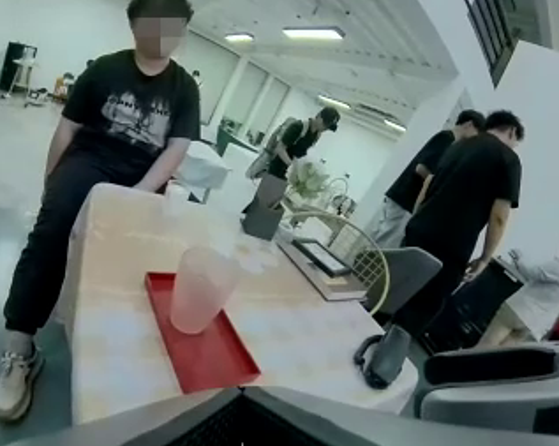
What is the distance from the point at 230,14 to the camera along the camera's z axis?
4204 millimetres

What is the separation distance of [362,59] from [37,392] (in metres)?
5.158

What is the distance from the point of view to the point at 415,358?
1983 mm

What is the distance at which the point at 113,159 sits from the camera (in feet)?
2.746

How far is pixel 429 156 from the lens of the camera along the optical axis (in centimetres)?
169.6

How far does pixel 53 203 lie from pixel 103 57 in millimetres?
575

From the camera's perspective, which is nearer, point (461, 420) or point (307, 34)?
point (461, 420)

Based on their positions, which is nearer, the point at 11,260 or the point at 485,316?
the point at 11,260

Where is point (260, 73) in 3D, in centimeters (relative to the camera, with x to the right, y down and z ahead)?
(-37.4, -350.7, 590.7)

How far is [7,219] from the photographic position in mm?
1019

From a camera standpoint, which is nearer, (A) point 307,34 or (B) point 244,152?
(A) point 307,34

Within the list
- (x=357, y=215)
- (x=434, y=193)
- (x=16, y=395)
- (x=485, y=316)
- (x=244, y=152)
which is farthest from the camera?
(x=244, y=152)

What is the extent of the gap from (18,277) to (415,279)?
151.9 cm

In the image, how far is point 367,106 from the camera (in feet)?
17.653

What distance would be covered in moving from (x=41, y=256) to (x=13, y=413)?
1.510 feet

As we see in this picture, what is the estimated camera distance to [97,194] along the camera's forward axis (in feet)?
1.631

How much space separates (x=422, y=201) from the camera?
1544 millimetres

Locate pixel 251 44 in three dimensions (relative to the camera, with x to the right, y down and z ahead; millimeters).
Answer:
(-524, -4017, 5507)

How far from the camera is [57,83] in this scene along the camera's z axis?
141.84 inches

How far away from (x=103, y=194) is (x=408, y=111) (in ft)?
18.916

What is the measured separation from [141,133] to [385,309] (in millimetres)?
1343

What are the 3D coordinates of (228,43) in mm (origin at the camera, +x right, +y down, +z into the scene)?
(-1046, -4164, 5557)

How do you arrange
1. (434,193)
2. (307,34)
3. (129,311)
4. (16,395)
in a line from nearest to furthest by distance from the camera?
(129,311) < (16,395) < (434,193) < (307,34)
